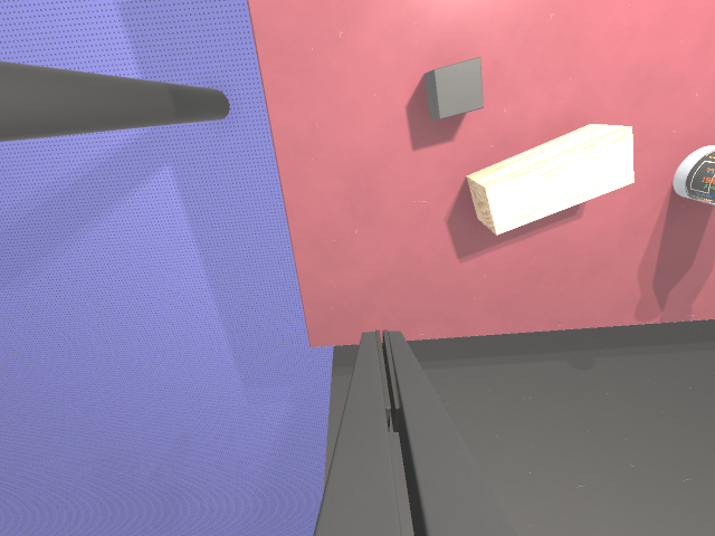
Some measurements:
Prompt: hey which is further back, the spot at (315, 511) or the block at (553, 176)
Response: The spot at (315, 511).

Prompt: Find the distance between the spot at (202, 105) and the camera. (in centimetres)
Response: 84.3 cm.

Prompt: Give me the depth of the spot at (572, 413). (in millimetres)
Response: 650 mm.

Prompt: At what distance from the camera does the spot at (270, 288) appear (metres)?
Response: 1.344 m.

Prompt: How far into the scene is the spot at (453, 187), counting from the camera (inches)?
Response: 14.4 in.

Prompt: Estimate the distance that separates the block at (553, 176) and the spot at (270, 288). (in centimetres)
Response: 119.1 cm.

